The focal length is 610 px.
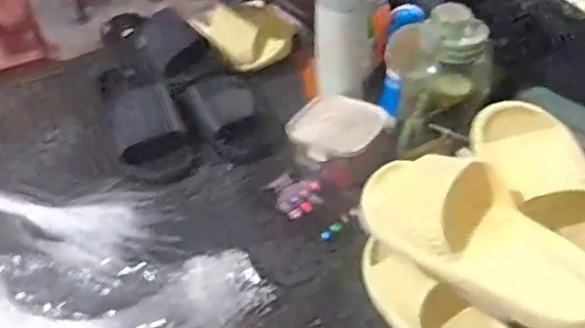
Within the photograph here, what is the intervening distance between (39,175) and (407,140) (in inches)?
19.16

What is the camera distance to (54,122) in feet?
2.961

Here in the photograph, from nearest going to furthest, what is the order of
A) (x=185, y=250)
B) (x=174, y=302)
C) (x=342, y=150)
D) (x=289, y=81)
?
(x=174, y=302) → (x=185, y=250) → (x=342, y=150) → (x=289, y=81)

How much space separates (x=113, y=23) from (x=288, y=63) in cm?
31.1

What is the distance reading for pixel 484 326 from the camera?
578mm

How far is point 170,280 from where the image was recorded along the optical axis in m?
0.662

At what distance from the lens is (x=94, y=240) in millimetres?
731

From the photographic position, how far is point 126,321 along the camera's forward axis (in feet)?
2.064

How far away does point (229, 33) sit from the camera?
0.977 metres

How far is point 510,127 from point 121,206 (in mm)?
473

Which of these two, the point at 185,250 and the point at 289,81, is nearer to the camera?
the point at 185,250

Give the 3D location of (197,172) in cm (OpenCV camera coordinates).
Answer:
(-12.6, 1.2, 81.7)

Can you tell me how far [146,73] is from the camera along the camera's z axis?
90.7cm

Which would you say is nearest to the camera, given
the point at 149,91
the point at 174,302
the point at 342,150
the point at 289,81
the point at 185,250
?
the point at 174,302

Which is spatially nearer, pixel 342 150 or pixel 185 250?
pixel 185 250

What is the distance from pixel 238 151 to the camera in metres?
0.827

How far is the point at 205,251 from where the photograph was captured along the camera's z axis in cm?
71.2

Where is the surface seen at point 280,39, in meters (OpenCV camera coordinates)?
(-0.019, -0.199, 0.980)

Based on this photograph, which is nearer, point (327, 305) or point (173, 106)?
point (327, 305)

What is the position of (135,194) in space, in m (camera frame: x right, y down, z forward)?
(-0.202, 0.039, 0.792)

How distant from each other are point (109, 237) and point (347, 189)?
295 mm

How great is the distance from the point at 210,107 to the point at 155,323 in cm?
33.2

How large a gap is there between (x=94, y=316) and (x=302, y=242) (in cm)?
24.0
